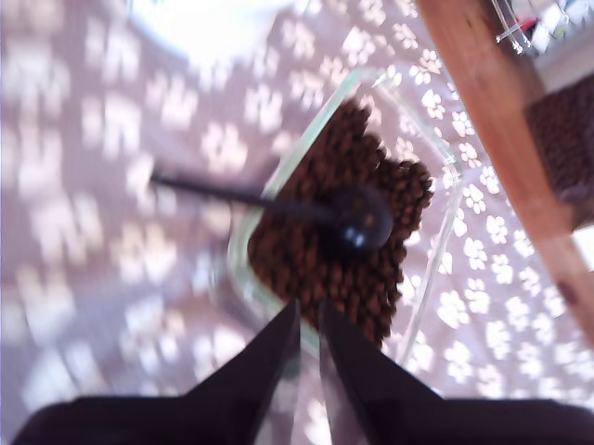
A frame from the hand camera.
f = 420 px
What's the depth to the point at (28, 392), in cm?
18.6
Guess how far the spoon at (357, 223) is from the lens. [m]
0.243
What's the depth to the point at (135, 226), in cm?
23.2
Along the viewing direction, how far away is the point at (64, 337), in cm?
19.8
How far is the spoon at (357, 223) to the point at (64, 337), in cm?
16.0
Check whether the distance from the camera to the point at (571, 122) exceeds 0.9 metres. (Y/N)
N
